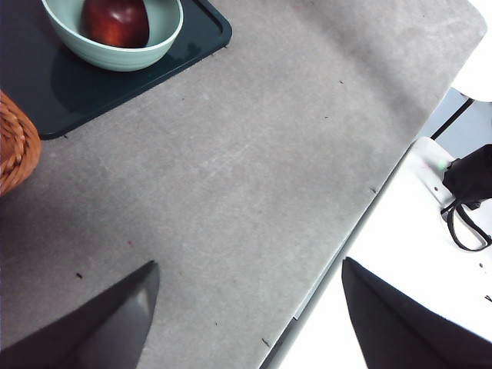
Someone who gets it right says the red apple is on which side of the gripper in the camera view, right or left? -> left
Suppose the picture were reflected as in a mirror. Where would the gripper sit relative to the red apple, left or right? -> left
